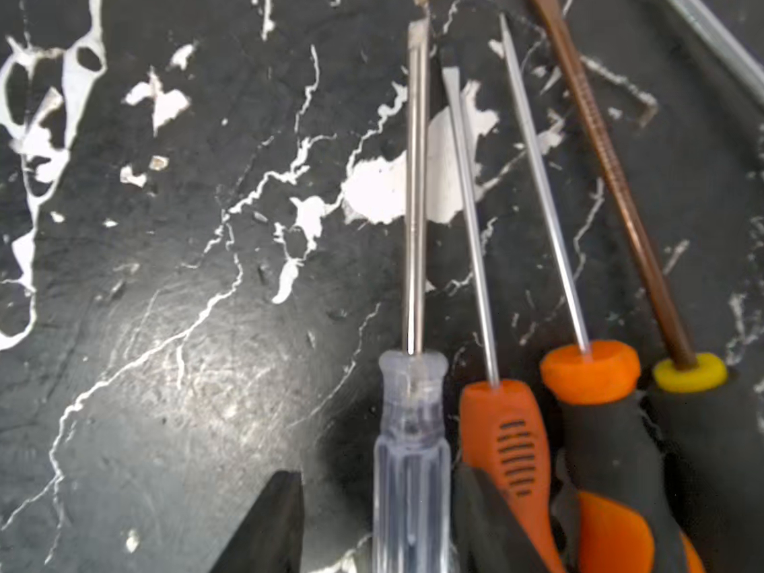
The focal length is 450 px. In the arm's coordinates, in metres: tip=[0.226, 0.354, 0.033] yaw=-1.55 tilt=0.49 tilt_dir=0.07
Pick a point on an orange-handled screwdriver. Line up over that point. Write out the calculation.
Orange-handled screwdriver: pixel (507, 433)
Where the gripper would land: (385, 467)
Error right in the picture ≈ 0.026 m
Error up in the picture ≈ 0.010 m
Picture right, in the arm's axes = (cos(yaw), sin(yaw)) = (cos(-1.55), sin(-1.55)) = (0.021, -1.000)
Picture up, in the arm's axes = (-sin(yaw), cos(yaw)) = (1.000, 0.021)
Move = error right · picture right + error up · picture up = 0.026 · (0.021, -1.000) + 0.010 · (1.000, 0.021) = (0.011, -0.026) m
New position = tip + move = (0.226, 0.354) + (0.011, -0.026) = (0.237, 0.328) m
Length of the move = √(0.011² + (-0.026)²) = 0.028 m
Lined up to begin with (within 0.02 m)? 0.028 ≥ 0.02, so no
